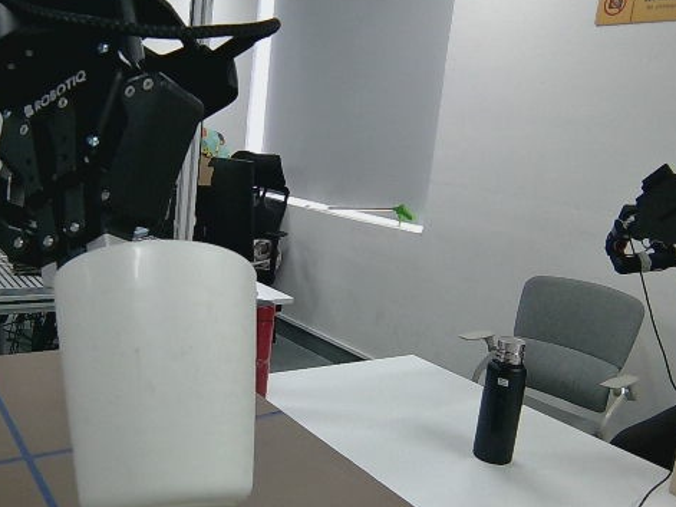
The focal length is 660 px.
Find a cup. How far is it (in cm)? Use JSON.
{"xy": [155, 313], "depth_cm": 26.0}
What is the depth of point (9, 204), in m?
0.345
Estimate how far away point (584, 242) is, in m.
2.690
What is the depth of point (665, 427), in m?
1.369
